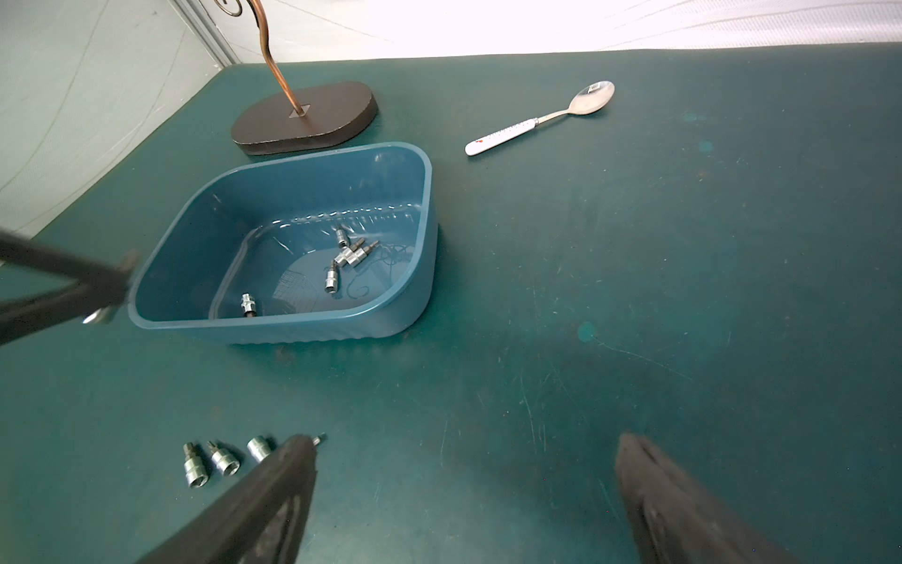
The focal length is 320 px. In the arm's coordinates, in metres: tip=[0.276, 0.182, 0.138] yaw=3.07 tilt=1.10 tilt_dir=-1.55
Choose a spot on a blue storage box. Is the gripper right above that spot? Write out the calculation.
Blue storage box: pixel (249, 239)
Spot straight below the gripper: (501, 494)
Error right in the image ~ -0.263 m
Error up in the image ~ 0.223 m
Image right, in the arm's axes = (cos(yaw), sin(yaw)) = (cos(3.07), sin(3.07)) = (-0.997, 0.072)
Image up, in the arm's axes = (-sin(yaw), cos(yaw)) = (-0.072, -0.997)
Move = error right * image right + error up * image up = -0.263 * (-0.997, 0.072) + 0.223 * (-0.072, -0.997) = (0.246, -0.241) m
Target = tip + move = (0.276, 0.182) + (0.246, -0.241) = (0.522, -0.059) m
Distance to move = sqrt(0.246**2 + (-0.241)**2) = 0.344 m
Lined up (within 0.02 m)? 0.344 >= 0.02, so no
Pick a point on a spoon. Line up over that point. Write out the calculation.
Spoon: pixel (593, 97)
Spot straight below the gripper: (501, 494)
Error right in the image ~ 0.138 m
Error up in the image ~ 0.371 m
Image right, in the arm's axes = (cos(yaw), sin(yaw)) = (cos(3.07), sin(3.07)) = (-0.997, 0.072)
Image up, in the arm's axes = (-sin(yaw), cos(yaw)) = (-0.072, -0.997)
Move = error right * image right + error up * image up = 0.138 * (-0.997, 0.072) + 0.371 * (-0.072, -0.997) = (-0.164, -0.360) m
Target = tip + move = (0.276, 0.182) + (-0.164, -0.360) = (0.112, -0.178) m
Distance to move = sqrt((-0.164)**2 + (-0.360)**2) = 0.396 m
Lined up before the move (within 0.02 m)? 0.396 >= 0.02, so no
